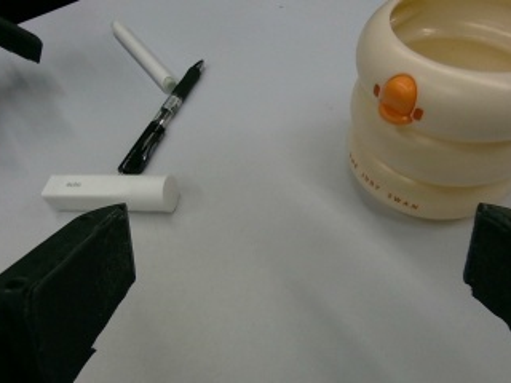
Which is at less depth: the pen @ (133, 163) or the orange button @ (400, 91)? The orange button
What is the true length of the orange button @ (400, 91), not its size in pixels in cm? 2 centimeters
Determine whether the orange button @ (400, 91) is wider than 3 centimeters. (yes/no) No
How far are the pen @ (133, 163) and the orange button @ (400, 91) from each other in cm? 19 centimeters
